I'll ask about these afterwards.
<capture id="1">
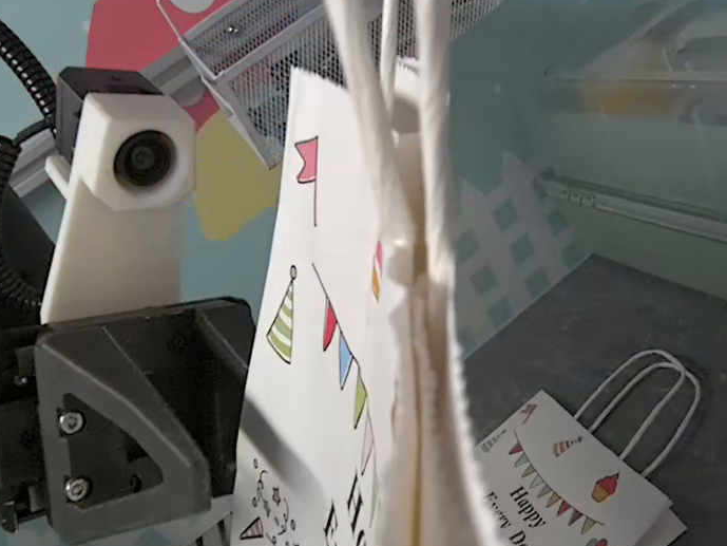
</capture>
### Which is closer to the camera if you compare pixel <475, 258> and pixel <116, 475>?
Pixel <116, 475>.

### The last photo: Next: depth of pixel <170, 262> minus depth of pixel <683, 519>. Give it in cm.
About -24.8 centimeters.

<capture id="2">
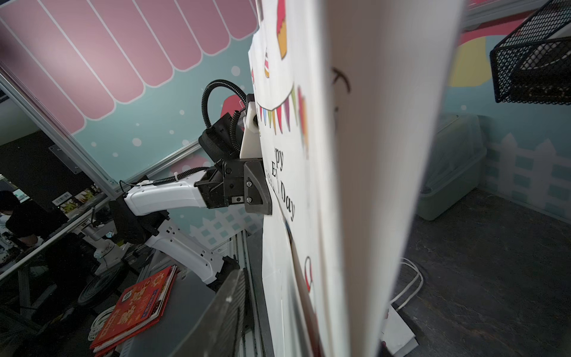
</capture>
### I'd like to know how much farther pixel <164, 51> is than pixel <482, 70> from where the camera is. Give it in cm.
About 17.2 centimeters.

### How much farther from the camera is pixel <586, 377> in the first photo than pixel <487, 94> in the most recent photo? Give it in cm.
22.0 centimeters.

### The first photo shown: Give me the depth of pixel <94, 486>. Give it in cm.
About 22.8 centimeters.

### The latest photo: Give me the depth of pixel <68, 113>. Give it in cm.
About 61.6 centimeters.

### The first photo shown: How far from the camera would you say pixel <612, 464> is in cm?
About 56.7 centimeters.

